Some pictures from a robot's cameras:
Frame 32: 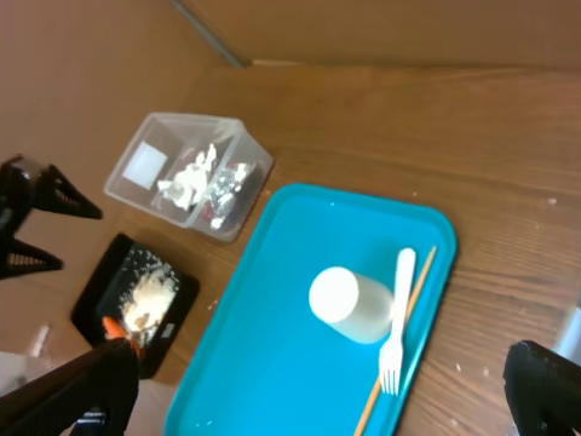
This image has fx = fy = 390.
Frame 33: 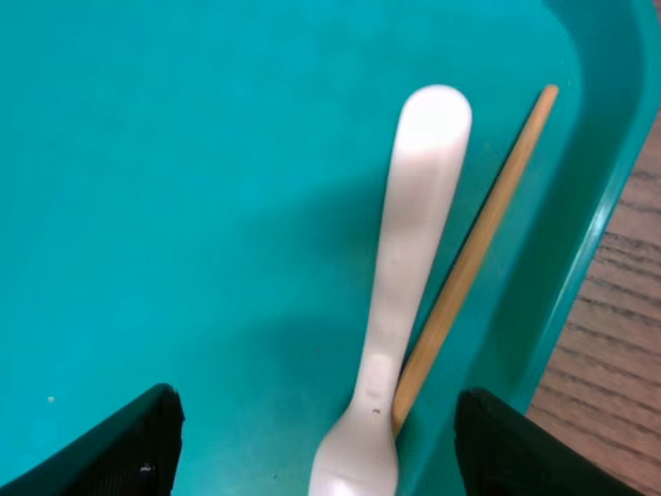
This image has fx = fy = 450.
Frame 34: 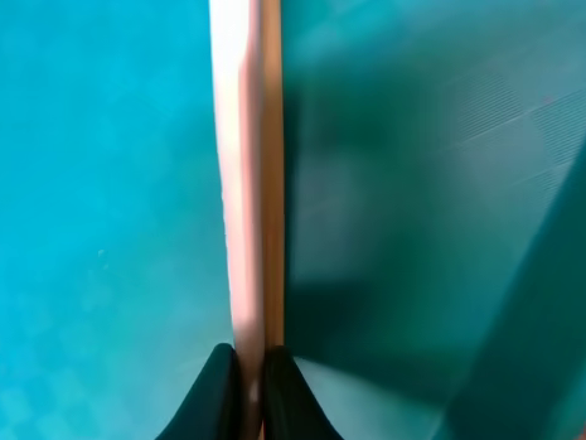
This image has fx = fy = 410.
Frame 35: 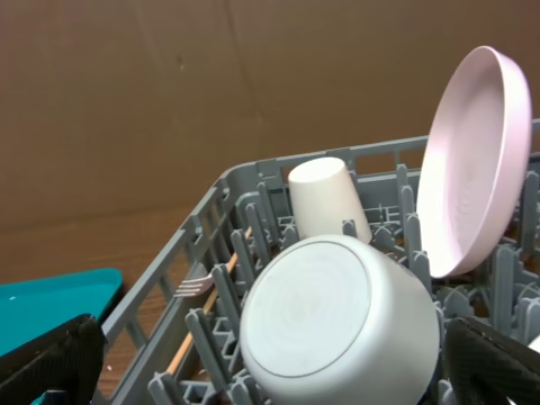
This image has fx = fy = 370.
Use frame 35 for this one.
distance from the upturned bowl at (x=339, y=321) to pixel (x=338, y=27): 461 millimetres.
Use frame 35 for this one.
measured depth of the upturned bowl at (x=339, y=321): 182 millimetres.
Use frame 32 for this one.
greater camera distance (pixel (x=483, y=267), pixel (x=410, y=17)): Pixel (x=410, y=17).
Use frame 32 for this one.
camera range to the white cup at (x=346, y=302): 383 millimetres.
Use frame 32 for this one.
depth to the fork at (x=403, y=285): 429 millimetres.
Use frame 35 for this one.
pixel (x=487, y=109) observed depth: 293 millimetres.
